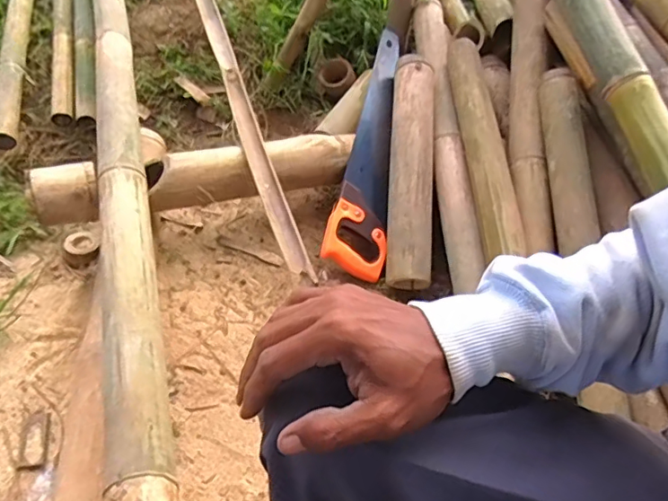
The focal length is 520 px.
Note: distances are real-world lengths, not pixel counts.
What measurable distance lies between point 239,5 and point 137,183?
0.689 meters

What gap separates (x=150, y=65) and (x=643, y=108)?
38.15 inches

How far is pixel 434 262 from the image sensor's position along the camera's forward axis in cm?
86.5

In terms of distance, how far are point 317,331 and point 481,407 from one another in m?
0.129

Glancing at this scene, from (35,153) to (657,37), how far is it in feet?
3.662

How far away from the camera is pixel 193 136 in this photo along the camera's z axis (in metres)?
1.103

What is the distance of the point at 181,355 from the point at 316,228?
335mm

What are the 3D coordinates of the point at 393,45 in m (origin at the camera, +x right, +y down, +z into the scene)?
(0.117, -0.399, 1.024)

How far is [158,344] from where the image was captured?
0.602m

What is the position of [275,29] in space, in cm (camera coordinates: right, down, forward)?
(-12.7, -48.0, 115.1)

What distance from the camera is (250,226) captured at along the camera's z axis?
96.0cm

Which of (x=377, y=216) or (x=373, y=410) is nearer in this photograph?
(x=373, y=410)

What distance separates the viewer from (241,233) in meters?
0.951

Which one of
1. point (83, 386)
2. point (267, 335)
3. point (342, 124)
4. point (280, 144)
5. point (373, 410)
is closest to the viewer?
point (373, 410)

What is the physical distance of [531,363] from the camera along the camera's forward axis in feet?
1.053

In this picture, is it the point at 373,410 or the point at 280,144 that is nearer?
the point at 373,410

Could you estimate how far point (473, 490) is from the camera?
12.03 inches

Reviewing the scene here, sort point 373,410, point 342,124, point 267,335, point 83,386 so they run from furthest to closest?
point 342,124 → point 83,386 → point 267,335 → point 373,410

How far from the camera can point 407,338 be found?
29.8cm

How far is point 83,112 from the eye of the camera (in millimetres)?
1022

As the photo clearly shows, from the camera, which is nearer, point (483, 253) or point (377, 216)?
point (483, 253)

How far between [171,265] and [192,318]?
0.111m

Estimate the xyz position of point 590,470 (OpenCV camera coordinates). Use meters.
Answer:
(0.170, 0.146, 0.336)
